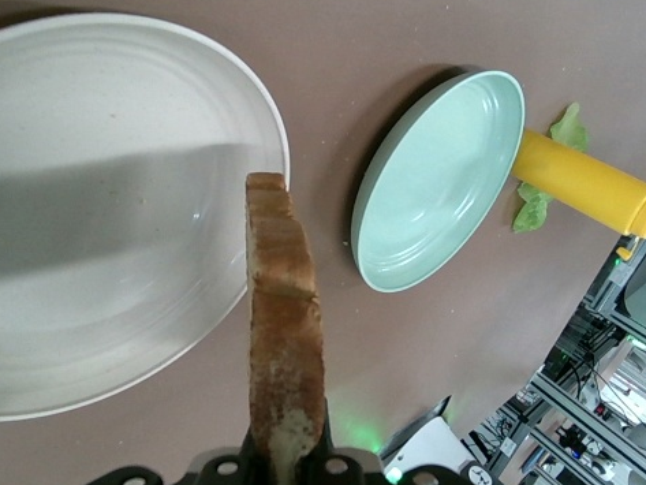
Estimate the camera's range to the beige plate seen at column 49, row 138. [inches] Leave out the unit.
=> 8.4
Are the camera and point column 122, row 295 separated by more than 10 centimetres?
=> yes
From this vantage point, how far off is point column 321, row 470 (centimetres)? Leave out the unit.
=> 11.8
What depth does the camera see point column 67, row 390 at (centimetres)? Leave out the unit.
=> 27.5
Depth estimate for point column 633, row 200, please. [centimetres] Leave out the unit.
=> 44.5
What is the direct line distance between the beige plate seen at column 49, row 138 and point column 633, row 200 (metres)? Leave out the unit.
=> 0.441
